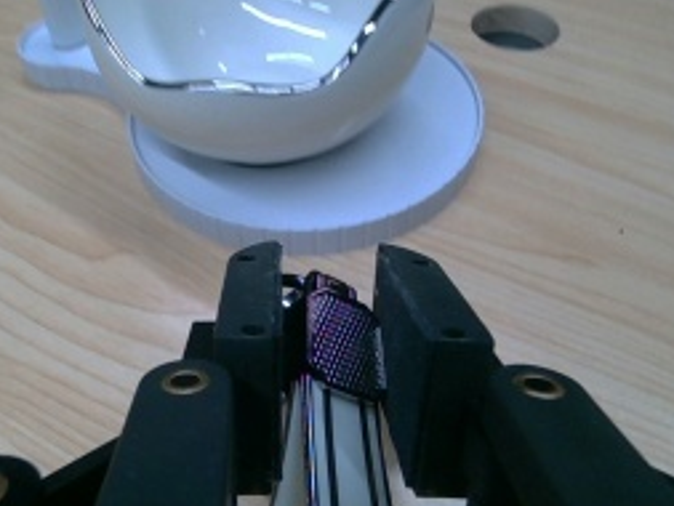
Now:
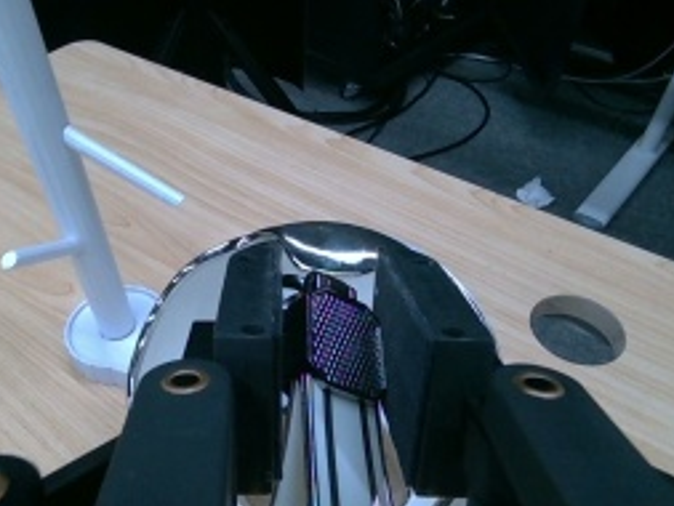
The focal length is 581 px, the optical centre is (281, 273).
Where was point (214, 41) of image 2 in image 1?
out of view
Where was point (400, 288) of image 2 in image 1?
on the gripper
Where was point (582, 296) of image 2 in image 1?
[519, 5]
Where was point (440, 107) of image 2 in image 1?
out of view
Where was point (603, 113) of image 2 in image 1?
out of view
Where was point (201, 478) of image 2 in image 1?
on the gripper
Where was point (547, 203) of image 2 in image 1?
hidden
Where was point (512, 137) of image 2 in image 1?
hidden
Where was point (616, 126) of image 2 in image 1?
hidden
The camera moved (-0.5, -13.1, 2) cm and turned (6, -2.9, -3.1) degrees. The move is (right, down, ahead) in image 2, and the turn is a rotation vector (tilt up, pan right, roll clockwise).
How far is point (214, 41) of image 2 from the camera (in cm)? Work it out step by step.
Same point in image 1: out of view, so can't triangulate
Estimated depth ≈ 142.8 cm
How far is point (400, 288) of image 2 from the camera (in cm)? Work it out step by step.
Same point in image 1: it moves with the camera, so can't triangulate
Estimated depth ≈ 9.3 cm
